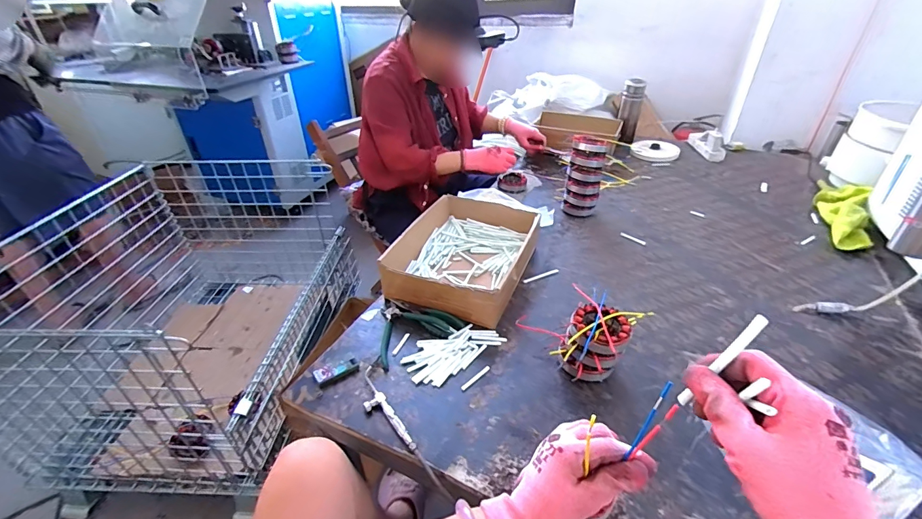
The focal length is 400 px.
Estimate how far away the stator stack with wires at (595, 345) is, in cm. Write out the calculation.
Edges: (610, 306), (573, 380)
Real span ≈ 12.8 cm
Apparent span = √((610 − 573)² + (380 − 306)²) = 83 px
Depth = focal length × real span / apparent span = 400 × 12.8 / 83 = 61.7 cm
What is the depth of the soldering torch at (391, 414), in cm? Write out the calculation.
Edges: (368, 365), (416, 452)
Real span ≈ 14.5 cm
Apparent span = √((416 − 368)² + (452 − 365)²) = 99 px
Depth = focal length × real span / apparent span = 400 × 14.5 / 99 = 58.6 cm
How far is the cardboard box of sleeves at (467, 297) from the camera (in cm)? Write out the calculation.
Edges: (380, 255), (513, 294)
Real span ≈ 29.7 cm
Apparent span = √((513 − 380)² + (294 − 255)²) = 139 px
Depth = focal length × real span / apparent span = 400 × 29.7 / 139 = 85.5 cm
